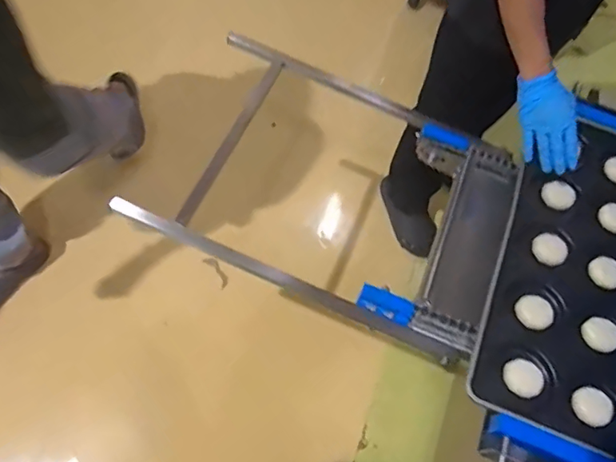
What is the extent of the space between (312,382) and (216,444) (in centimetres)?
30.8

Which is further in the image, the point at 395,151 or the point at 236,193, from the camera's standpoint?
the point at 236,193

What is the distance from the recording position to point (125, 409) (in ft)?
4.764

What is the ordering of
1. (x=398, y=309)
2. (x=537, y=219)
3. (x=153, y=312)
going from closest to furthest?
(x=398, y=309) < (x=537, y=219) < (x=153, y=312)

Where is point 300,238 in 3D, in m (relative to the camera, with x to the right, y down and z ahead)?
(-0.022, 0.024, 1.631)

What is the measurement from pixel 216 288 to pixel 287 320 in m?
0.234

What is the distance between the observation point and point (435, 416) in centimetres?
135.7

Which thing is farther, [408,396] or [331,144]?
[331,144]

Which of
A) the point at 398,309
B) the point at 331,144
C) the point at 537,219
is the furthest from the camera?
the point at 331,144

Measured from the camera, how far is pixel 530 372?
2.467 ft

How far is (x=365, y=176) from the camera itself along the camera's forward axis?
5.535 feet

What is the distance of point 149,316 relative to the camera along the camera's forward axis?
4.991 feet

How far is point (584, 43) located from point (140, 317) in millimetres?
1996

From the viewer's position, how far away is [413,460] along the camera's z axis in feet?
4.296

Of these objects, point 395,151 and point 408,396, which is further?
point 395,151

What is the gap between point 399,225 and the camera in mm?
1621

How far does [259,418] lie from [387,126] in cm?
97.9

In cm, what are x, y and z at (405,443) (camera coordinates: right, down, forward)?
(25.5, 55.4, 133.4)

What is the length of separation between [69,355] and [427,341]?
3.647ft

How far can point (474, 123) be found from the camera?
1.216 metres

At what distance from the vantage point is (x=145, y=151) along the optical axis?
6.019ft

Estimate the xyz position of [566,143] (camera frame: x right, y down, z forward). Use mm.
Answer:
(429, -146, 842)

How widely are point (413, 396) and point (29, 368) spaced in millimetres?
1067
